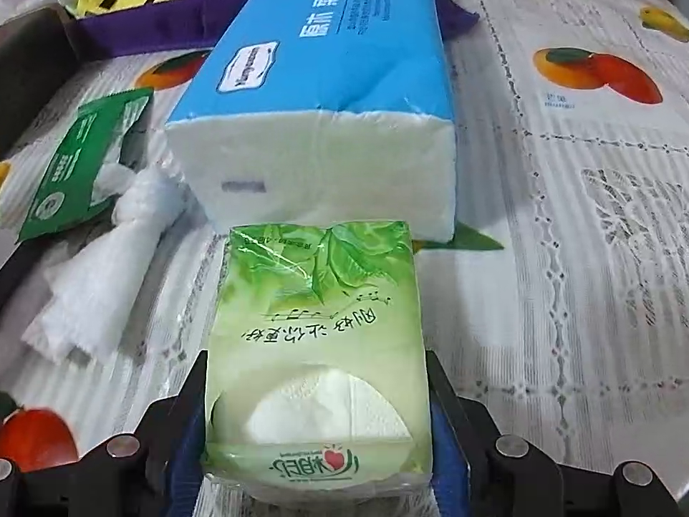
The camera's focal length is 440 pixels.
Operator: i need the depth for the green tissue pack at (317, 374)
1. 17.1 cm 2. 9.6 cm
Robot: 2.
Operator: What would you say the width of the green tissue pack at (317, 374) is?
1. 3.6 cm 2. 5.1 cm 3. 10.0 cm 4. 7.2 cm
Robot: 2.
